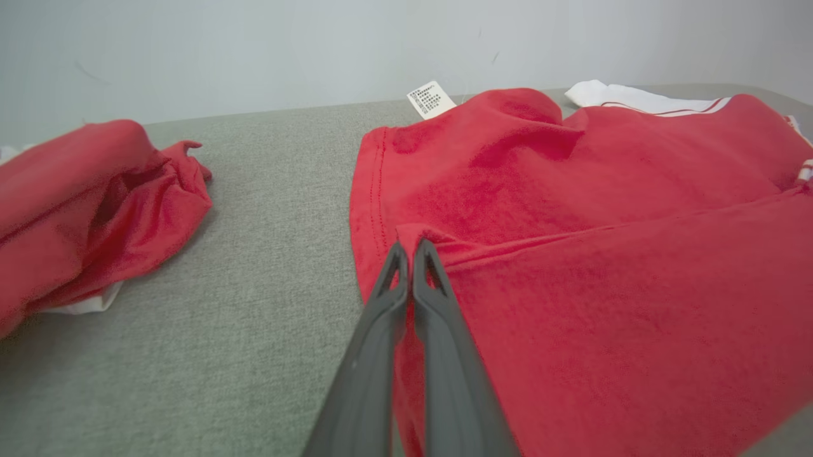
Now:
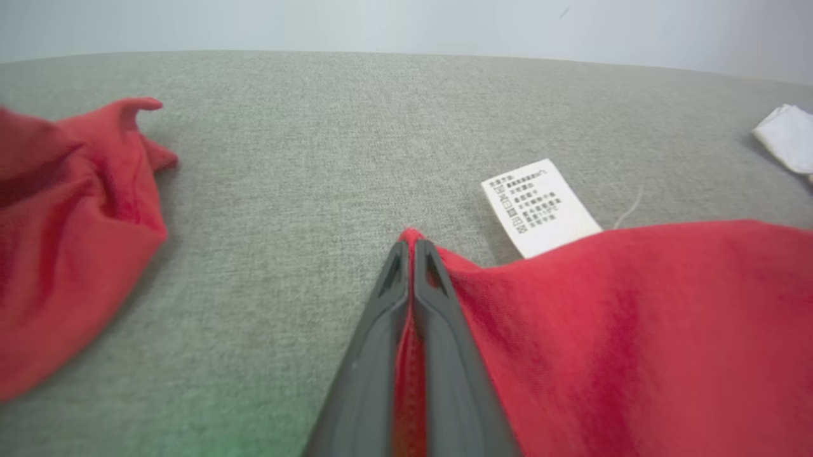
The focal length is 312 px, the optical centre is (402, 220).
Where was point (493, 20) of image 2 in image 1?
[437, 69]
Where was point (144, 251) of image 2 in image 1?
[202, 210]
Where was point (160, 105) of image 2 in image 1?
[200, 145]
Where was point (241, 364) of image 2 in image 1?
[254, 258]
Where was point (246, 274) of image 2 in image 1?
[255, 223]
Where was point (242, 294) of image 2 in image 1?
[254, 231]
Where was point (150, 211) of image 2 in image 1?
[203, 193]
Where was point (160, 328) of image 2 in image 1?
[211, 248]
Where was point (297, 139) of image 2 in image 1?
[283, 159]
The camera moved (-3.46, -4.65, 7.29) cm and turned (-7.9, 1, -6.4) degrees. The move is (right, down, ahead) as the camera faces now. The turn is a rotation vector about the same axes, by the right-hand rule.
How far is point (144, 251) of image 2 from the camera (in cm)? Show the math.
Match in image 1: (202, 210)
Lens distortion: small
Without the rotation = (202, 210) rotated by (7.9, -1, 6.4) degrees = (195, 143)
Parallax in y = 143 − 251 = -108 px
Pixels from centre = 143 − 220 = -77 px
Depth = (focal length × move down − pixels from centre × move ahead) / parallax = (312 × (-4.65) − (-77) × 7.29) / (-108) = (-1450.8 − (-561.33)) / (-108) = -889.47 / (-108) = 8.2 cm
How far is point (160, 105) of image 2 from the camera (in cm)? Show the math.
Match in image 1: (200, 145)
Lens distortion: small
Without the rotation = (200, 145) rotated by (7.9, -1, 6.4) degrees = (195, 72)
Parallax in x = 195 − 160 = 35 px
Pixels from centre = 195 − 402 = -207 px
Depth = (focal length × move right − pixels from centre × move ahead) / parallax = (312 × (-3.46) − (-207) × 7.29) / 35 = (-1079.52 − (-1509.03)) / 35 = 429.51 / 35 = 12.3 cm
